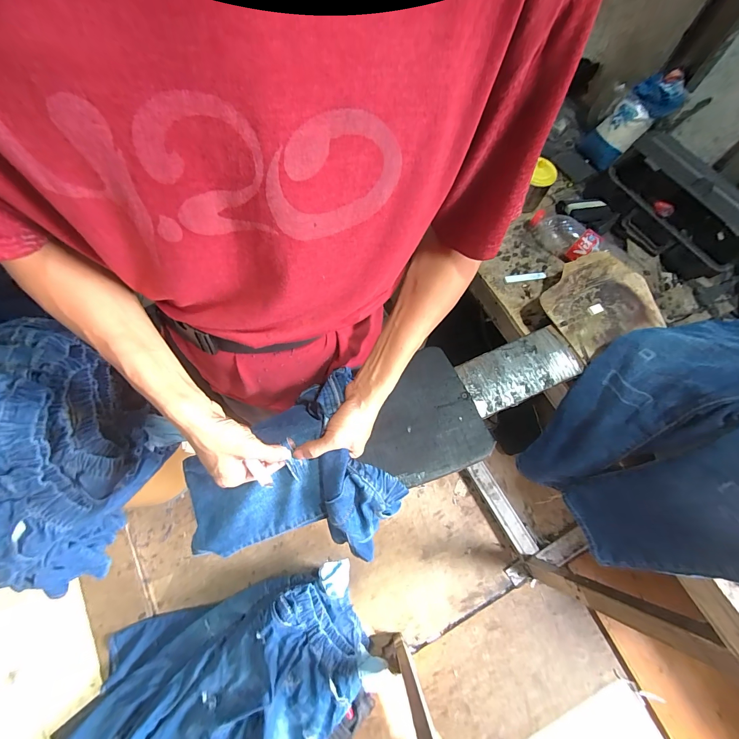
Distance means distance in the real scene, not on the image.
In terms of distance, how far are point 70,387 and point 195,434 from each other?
0.416 metres

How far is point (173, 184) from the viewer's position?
0.213 meters

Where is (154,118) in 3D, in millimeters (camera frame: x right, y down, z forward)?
(-115, -134, 179)

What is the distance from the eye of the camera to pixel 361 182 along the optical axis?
0.779ft

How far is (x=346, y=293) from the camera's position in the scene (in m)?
0.346

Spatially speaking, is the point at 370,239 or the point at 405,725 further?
the point at 405,725

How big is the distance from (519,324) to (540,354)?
10.6 centimetres

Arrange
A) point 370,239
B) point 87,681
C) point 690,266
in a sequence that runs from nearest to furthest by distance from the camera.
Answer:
1. point 370,239
2. point 690,266
3. point 87,681

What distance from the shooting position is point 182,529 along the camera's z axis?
131.9 cm

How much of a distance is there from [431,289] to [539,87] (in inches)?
7.96

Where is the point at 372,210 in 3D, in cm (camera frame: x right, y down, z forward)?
(0.2, -12.4, 26.3)

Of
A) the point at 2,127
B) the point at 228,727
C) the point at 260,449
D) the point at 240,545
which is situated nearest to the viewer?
the point at 2,127

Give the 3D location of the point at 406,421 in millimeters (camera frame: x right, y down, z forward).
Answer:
(58, 80, 522)

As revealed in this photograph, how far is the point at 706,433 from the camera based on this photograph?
1.359 ft

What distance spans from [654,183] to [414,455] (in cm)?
71.8

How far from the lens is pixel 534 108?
0.245 meters

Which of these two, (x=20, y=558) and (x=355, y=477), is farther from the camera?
(x=20, y=558)

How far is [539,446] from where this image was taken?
2.220 feet

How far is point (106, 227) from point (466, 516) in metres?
1.374

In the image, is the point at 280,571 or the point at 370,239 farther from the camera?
the point at 280,571

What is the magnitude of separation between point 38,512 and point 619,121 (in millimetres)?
1376

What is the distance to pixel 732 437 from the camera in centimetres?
38.7

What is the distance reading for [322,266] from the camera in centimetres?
29.3
